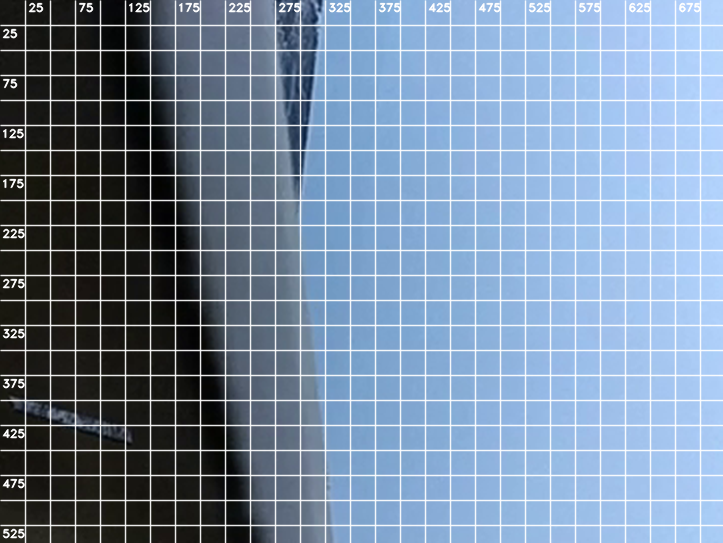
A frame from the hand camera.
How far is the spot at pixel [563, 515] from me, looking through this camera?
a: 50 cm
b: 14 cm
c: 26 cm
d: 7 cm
a
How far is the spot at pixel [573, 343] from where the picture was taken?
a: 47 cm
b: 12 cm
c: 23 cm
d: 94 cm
a
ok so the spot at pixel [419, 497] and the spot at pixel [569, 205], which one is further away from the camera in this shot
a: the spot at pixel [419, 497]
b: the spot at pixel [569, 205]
a
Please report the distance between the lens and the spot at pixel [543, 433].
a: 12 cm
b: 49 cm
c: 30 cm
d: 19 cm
b
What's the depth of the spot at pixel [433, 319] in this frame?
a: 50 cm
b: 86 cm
a
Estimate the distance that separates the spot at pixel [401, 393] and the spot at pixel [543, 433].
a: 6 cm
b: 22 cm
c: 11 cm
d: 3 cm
c
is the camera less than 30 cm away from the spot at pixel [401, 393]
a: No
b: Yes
a
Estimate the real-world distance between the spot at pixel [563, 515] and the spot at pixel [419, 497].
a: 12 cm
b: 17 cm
a
